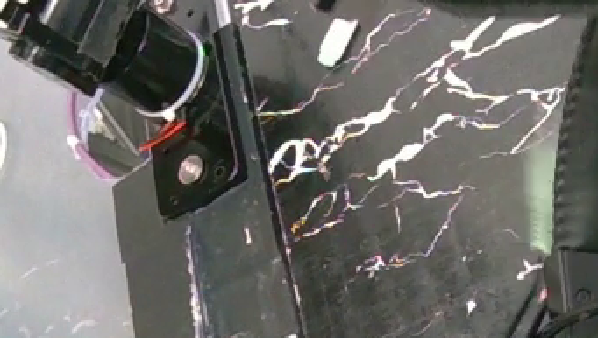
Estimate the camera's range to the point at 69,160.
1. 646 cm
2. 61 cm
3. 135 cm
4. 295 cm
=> 2. 61 cm
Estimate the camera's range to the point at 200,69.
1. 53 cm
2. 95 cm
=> 1. 53 cm
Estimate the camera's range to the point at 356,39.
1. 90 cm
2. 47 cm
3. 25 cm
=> 2. 47 cm
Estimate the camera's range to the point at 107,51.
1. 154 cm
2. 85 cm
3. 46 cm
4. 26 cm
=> 3. 46 cm
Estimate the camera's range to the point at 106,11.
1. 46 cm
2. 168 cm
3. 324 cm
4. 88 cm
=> 1. 46 cm
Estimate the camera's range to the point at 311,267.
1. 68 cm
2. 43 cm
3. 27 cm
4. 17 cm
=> 2. 43 cm
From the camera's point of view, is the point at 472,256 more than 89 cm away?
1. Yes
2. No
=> 2. No
